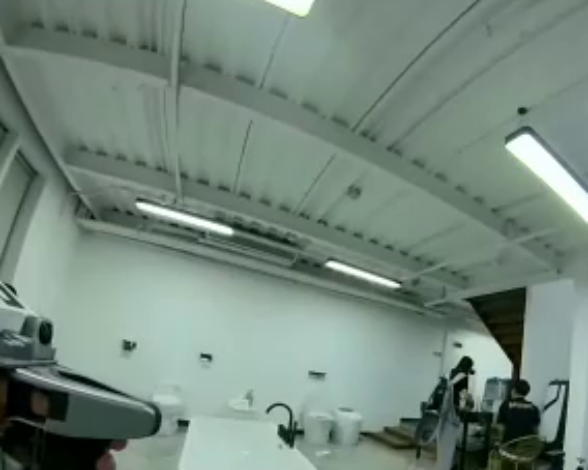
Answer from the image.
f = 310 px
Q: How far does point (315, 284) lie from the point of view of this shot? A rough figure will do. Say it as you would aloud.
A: Five hundred fifty-three centimetres.
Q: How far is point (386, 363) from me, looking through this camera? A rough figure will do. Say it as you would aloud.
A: Five hundred twenty-nine centimetres.
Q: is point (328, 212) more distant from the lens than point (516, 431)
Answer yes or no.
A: Yes.
